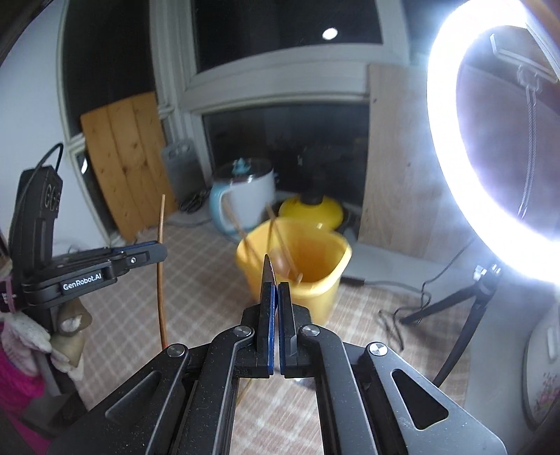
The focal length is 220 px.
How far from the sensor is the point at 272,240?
0.345 m

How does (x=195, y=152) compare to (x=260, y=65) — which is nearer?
(x=260, y=65)

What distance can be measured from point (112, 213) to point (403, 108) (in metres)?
0.788

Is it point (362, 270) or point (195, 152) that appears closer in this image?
point (362, 270)

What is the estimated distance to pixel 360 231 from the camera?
0.481 meters

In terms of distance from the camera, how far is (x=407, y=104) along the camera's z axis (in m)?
0.300

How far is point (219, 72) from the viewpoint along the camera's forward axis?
1.604 feet

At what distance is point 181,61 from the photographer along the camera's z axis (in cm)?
50.6

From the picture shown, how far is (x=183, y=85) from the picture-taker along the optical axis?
0.565m

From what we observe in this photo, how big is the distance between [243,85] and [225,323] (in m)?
0.572

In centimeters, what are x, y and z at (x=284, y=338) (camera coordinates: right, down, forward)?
(0.3, 4.1, 7.6)

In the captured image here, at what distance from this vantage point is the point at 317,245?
32.3 cm

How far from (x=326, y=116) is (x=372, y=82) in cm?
18.1

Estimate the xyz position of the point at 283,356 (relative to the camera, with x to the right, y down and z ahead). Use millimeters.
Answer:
(3, 46, 70)

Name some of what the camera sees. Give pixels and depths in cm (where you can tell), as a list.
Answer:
- bucket [297,258]: 35.9 cm
- tripod [447,302]: 21.0 cm
- metal spoon [267,267]

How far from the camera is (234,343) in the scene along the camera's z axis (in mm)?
71

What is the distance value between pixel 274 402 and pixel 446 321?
0.325 meters

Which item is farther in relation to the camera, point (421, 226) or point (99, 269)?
point (421, 226)
